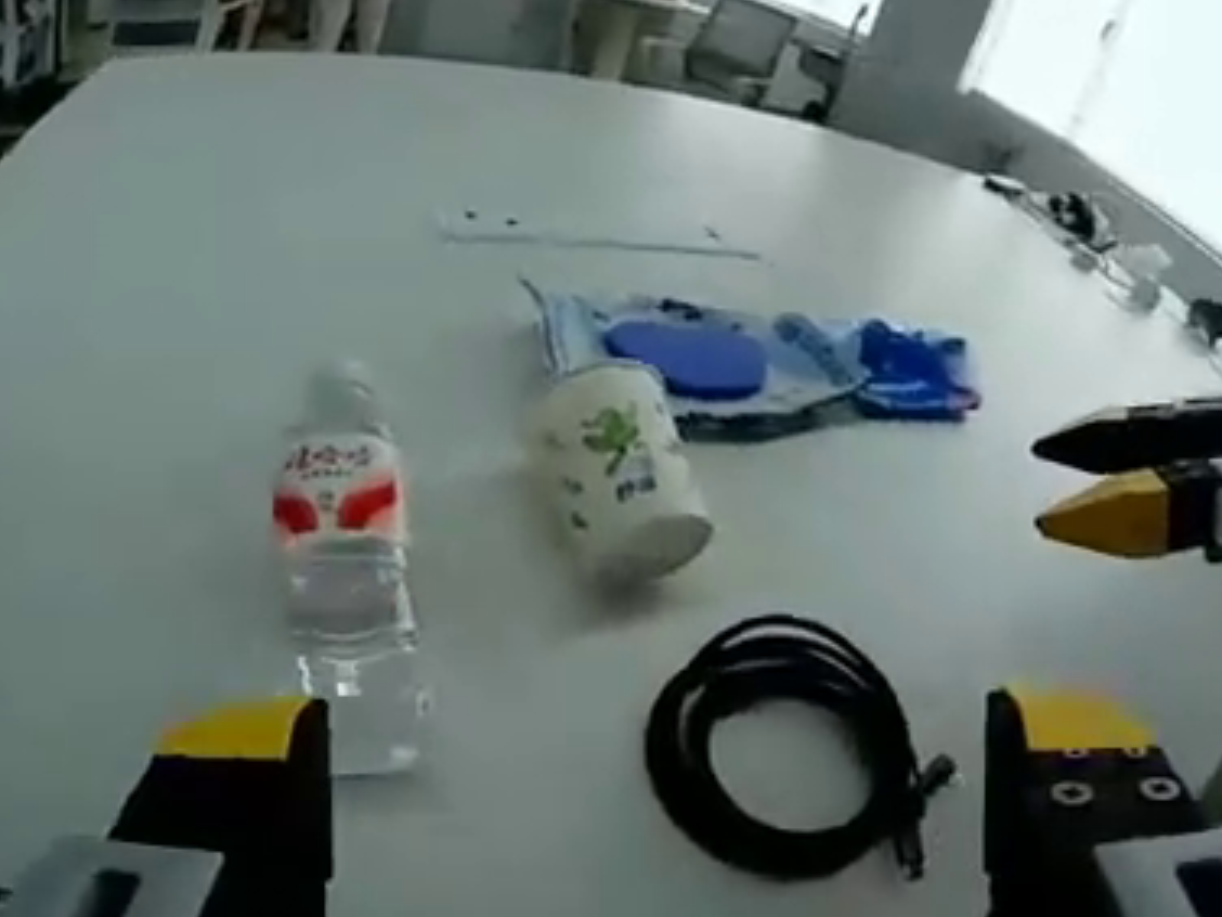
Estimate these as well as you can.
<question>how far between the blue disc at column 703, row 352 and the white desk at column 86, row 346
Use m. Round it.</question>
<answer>0.38</answer>
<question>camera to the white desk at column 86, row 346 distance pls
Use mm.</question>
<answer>285</answer>
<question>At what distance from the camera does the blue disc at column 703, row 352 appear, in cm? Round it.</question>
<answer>43</answer>
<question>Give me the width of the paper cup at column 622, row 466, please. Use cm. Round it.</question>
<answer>6</answer>
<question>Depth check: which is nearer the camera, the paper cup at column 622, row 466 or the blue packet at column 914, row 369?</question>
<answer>paper cup</answer>
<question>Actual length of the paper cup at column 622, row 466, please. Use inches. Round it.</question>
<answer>4</answer>
